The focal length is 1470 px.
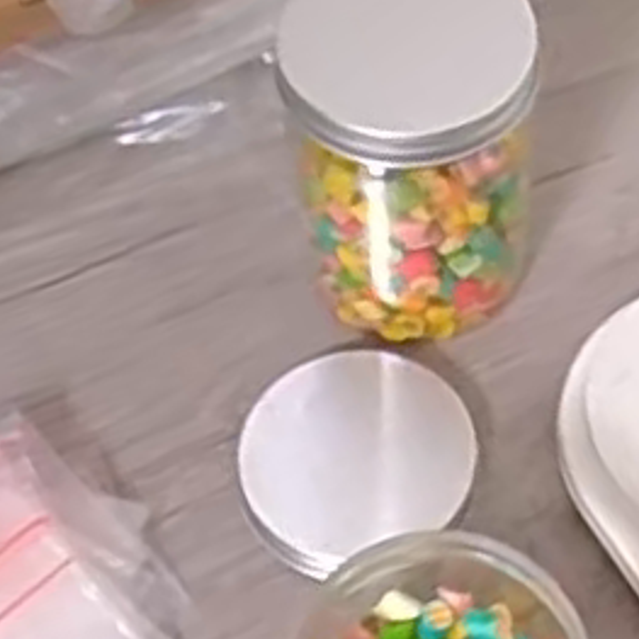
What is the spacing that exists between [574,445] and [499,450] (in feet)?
0.13

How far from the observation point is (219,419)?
1.913ft

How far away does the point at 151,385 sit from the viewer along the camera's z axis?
1.951 feet

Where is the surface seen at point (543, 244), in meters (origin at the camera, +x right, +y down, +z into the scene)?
(0.093, -0.031, 0.606)

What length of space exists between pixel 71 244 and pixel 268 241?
0.09 meters

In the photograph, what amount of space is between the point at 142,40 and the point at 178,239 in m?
0.08

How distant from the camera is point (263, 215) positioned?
629 millimetres

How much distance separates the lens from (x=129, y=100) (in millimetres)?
621

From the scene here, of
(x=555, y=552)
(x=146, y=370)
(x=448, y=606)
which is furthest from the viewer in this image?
(x=146, y=370)

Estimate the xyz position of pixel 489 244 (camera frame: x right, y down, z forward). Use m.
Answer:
(0.063, -0.028, 0.543)

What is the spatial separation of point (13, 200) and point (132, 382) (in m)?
0.11

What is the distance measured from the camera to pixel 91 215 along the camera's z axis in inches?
25.28

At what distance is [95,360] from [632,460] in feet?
0.73

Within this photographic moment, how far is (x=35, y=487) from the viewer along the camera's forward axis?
540 millimetres

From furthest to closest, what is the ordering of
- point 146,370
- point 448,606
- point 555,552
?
point 146,370 → point 555,552 → point 448,606

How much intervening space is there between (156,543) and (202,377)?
0.08m

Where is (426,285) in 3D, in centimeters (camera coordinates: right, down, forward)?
(4.0, -1.3, 55.1)

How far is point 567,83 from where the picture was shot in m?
0.66

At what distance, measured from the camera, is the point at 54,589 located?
20.14 inches

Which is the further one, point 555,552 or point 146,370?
point 146,370

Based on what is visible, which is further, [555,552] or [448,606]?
[555,552]

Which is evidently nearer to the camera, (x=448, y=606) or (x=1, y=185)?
(x=448, y=606)

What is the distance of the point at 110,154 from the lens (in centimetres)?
65.4
